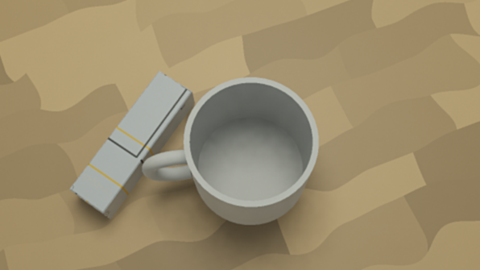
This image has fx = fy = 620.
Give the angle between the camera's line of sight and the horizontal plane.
73 deg
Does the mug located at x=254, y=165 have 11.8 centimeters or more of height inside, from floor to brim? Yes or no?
No
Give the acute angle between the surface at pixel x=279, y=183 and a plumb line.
90 deg
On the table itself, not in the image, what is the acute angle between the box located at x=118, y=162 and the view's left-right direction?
56 deg
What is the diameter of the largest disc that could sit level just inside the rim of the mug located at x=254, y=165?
8.0 centimeters
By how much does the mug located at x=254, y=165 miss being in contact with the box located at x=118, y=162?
1.0 centimeters
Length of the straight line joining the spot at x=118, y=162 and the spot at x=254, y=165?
10.1 centimeters
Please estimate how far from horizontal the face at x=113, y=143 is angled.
0 deg
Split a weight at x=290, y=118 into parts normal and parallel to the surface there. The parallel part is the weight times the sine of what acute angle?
90 deg
